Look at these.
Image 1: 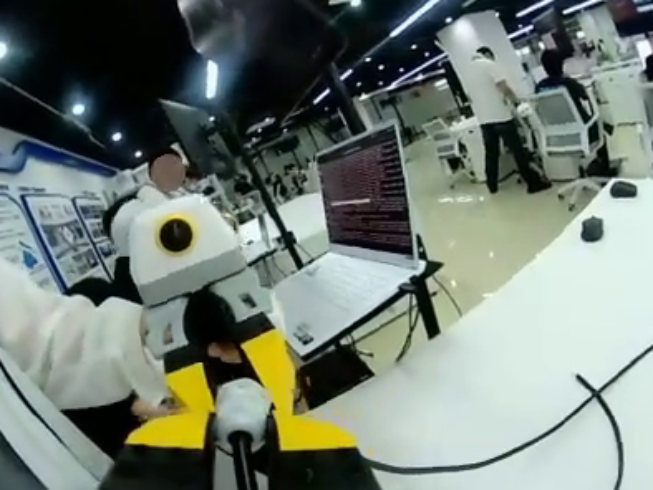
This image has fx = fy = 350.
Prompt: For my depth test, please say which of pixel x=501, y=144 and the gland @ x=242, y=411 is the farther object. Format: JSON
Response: {"estimate": "pixel x=501, y=144"}

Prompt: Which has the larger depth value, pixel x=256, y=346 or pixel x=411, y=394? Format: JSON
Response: {"estimate": "pixel x=411, y=394"}

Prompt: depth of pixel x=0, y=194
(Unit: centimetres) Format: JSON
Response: {"estimate_cm": 165.2}

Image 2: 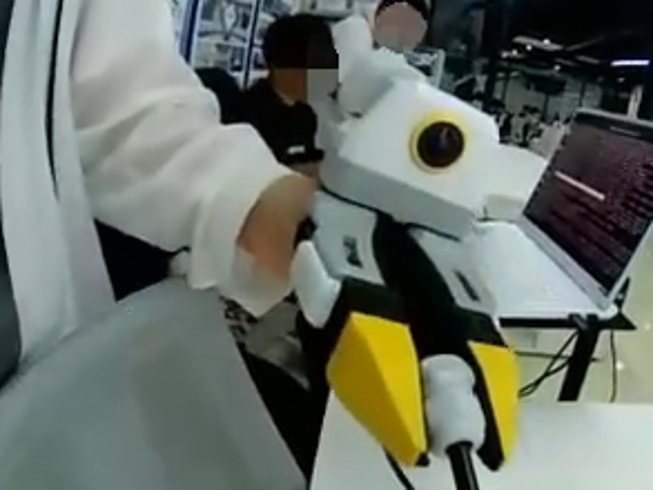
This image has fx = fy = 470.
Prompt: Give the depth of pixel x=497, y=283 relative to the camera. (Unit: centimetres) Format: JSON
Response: {"estimate_cm": 55.8}

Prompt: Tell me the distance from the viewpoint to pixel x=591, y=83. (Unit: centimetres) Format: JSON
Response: {"estimate_cm": 424.1}

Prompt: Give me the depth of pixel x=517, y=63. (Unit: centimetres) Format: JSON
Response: {"estimate_cm": 455.0}

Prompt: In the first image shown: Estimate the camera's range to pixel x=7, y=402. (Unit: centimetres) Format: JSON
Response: {"estimate_cm": 16.4}

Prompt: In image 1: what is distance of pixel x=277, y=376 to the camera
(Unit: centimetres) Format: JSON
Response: {"estimate_cm": 15.1}

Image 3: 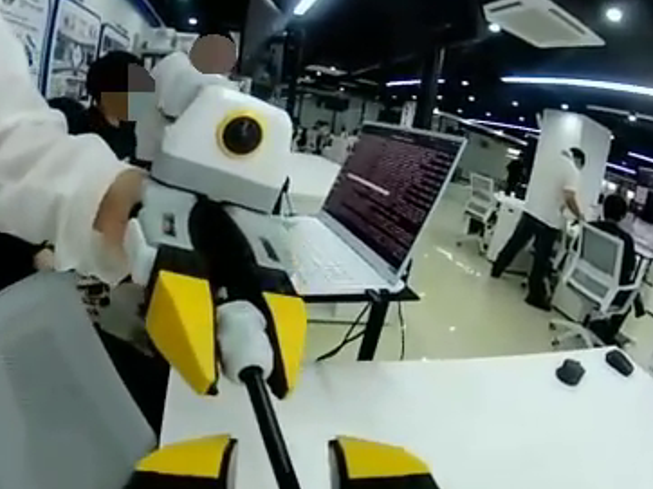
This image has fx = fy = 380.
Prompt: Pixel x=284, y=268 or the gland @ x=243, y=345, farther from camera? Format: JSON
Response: {"estimate": "pixel x=284, y=268"}

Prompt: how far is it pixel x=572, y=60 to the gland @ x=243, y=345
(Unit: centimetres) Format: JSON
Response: {"estimate_cm": 498.9}

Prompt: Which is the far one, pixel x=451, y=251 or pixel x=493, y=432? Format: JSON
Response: {"estimate": "pixel x=451, y=251"}

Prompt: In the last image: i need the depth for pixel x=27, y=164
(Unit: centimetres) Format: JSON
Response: {"estimate_cm": 23.2}

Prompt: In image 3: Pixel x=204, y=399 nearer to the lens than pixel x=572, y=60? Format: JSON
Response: {"estimate": true}

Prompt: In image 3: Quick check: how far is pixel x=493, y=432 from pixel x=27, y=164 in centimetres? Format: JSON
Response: {"estimate_cm": 66.7}

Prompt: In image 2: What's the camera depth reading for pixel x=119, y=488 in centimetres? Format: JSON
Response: {"estimate_cm": 25.0}

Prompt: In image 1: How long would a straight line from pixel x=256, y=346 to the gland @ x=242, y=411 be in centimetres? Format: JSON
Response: {"estimate_cm": 5.6}

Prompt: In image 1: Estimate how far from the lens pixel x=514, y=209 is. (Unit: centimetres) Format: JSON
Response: {"estimate_cm": 299.7}

